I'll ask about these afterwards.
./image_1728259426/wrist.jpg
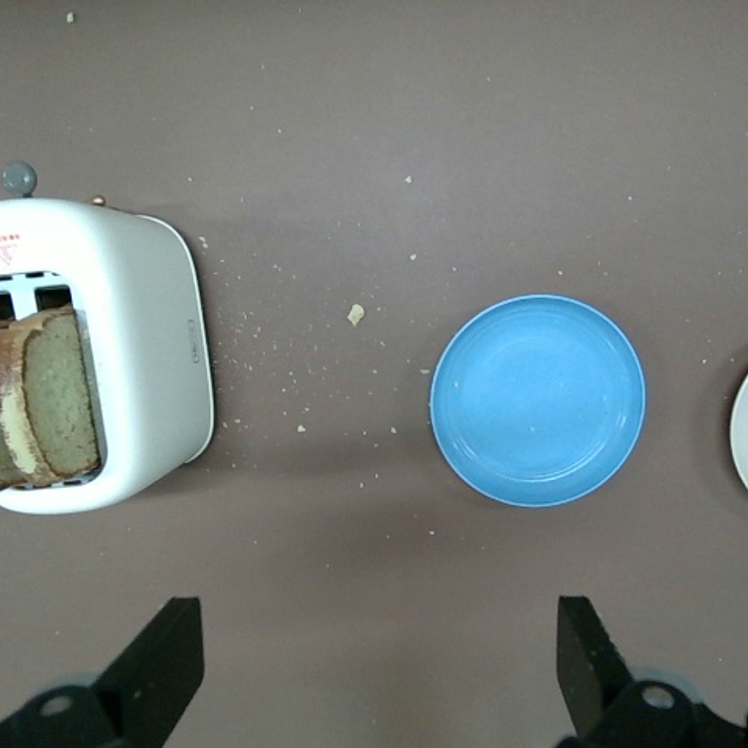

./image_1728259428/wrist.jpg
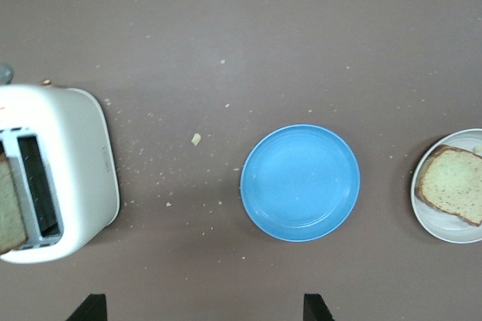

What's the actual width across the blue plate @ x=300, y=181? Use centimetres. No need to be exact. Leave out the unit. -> 20
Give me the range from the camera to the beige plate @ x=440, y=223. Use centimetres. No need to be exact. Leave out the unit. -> 58
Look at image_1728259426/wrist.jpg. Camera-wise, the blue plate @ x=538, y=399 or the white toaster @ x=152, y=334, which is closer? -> white toaster
